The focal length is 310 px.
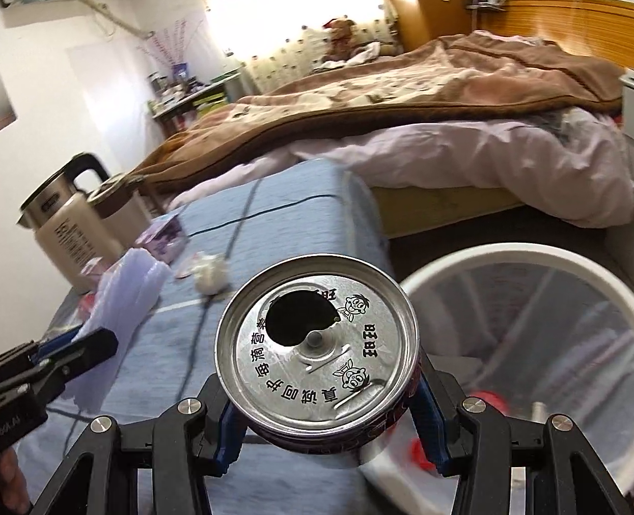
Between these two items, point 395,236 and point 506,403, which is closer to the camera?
point 506,403

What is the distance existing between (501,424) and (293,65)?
2.877 meters

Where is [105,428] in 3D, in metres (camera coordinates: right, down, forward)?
(-0.057, 0.045, 0.061)

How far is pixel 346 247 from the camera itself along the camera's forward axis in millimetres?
341

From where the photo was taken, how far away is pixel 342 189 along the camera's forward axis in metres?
0.448

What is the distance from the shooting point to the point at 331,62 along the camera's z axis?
7.240 ft

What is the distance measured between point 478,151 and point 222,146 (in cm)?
62.1

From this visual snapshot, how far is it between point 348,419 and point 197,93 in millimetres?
2714

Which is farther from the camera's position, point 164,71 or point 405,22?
point 164,71

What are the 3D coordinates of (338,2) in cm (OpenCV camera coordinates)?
(15.5, -216.3, 199.8)

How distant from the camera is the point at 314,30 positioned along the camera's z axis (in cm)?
218.1

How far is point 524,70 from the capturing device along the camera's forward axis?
76.8 cm

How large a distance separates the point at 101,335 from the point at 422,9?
2228 mm

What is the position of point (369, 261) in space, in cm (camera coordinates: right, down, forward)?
(6.7, 0.5, 39.8)

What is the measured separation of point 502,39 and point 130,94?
2.580m

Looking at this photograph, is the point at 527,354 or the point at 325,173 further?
the point at 325,173

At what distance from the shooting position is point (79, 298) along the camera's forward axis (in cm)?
47.2

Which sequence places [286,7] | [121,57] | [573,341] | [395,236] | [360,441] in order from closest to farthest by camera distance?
[360,441], [573,341], [395,236], [121,57], [286,7]

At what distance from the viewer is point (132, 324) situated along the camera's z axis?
0.547 ft

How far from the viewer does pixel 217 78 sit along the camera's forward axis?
234.7 cm

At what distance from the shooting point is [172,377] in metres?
0.259

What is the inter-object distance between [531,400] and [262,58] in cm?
289.2

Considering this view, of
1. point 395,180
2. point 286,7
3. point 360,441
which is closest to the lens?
point 360,441
